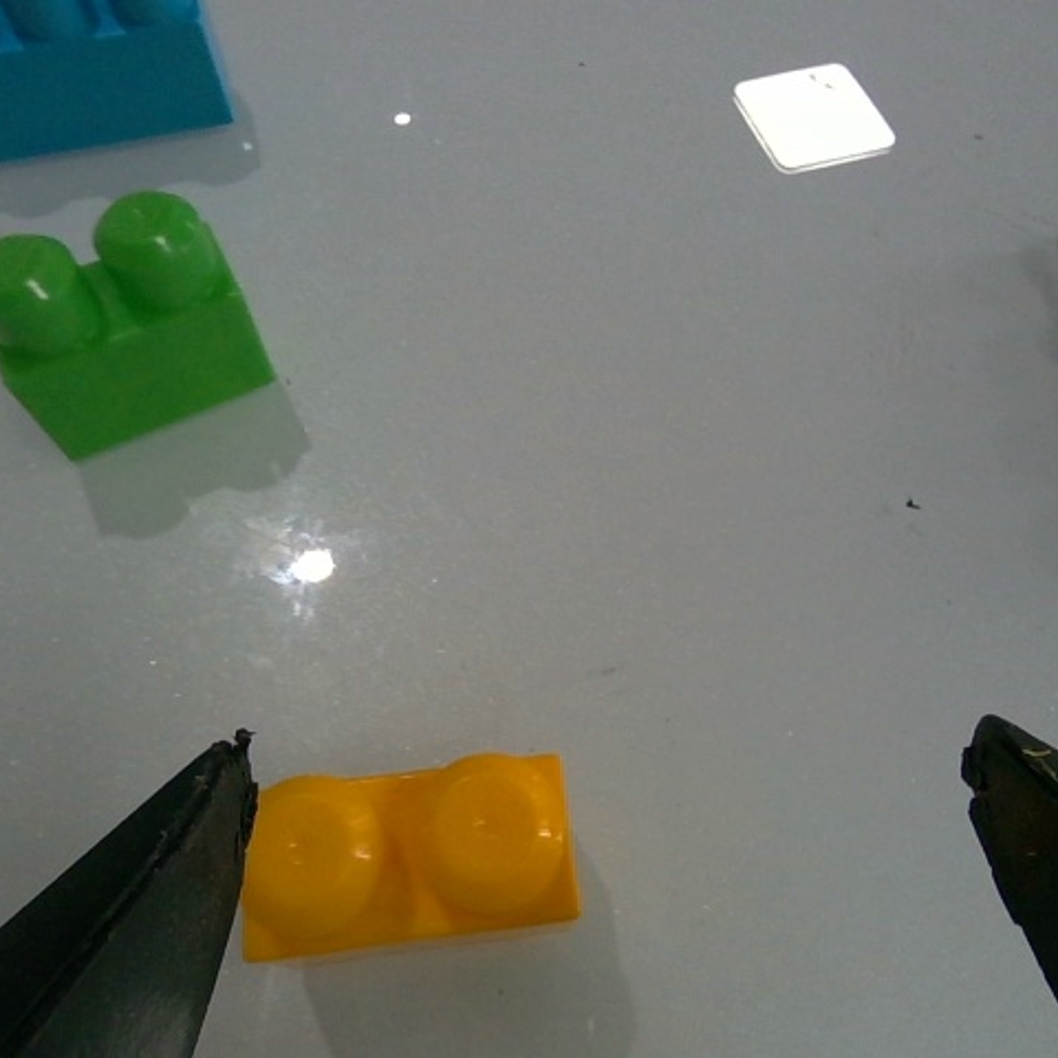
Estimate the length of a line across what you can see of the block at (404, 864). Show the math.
Real size ≈ 3.0 cm
Edges: (393, 774), (414, 940)
Apparent size = sqrt((414 - 393)^2 + (940 - 774)^2) = 167 px
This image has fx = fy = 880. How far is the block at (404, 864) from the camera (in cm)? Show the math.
Distance from the camera = focal length * real size / apparent size = 880 * 3.0 / 167 = 15.8 cm
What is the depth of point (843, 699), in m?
0.223
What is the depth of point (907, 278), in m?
0.288
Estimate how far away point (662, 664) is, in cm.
22.8
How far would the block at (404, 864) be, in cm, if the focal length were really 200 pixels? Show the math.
Distance from the camera = focal length * real size / apparent size = 200 * 3.0 / 167 = 3.6 cm
